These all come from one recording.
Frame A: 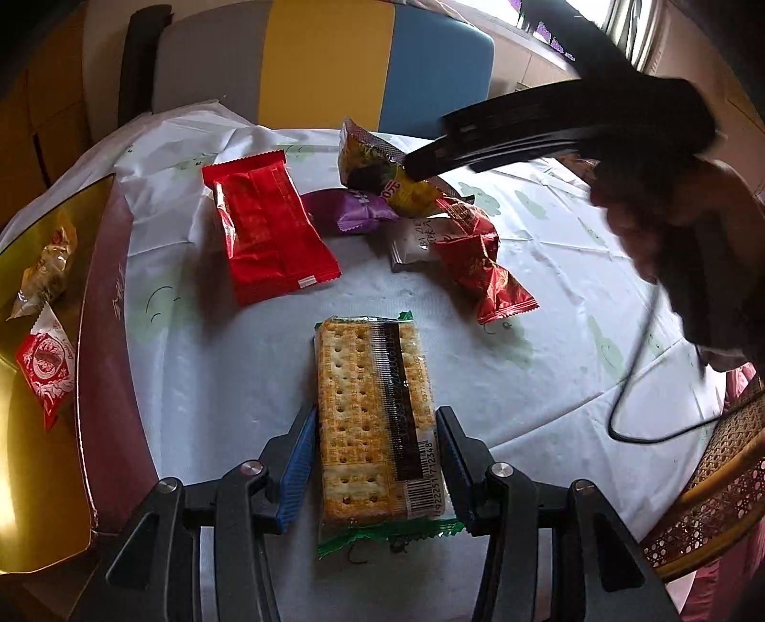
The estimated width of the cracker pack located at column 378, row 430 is 4.4 centimetres.
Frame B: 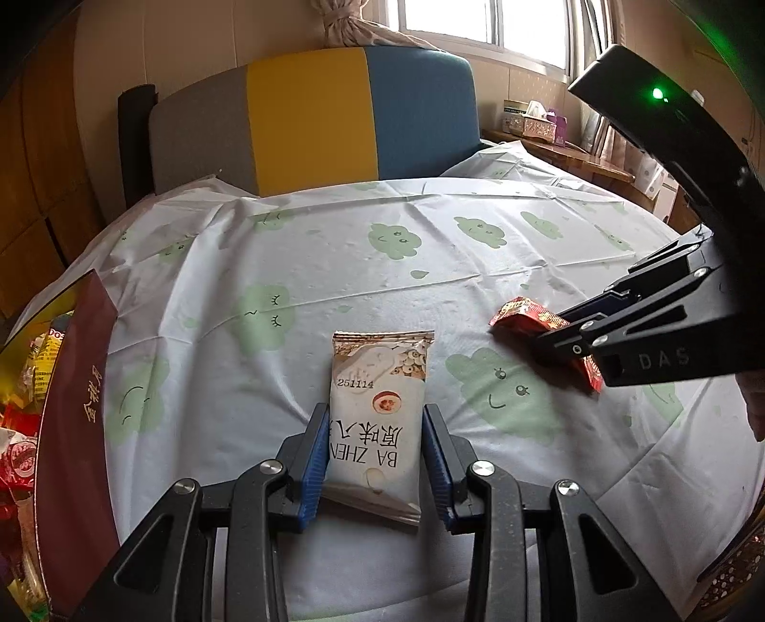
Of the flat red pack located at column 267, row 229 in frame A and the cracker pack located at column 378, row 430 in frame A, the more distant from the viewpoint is the flat red pack.
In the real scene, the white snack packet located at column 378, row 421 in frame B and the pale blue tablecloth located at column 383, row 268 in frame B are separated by 13.3 centimetres, point to point.
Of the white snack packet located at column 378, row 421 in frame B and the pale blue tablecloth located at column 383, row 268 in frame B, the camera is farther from the pale blue tablecloth.
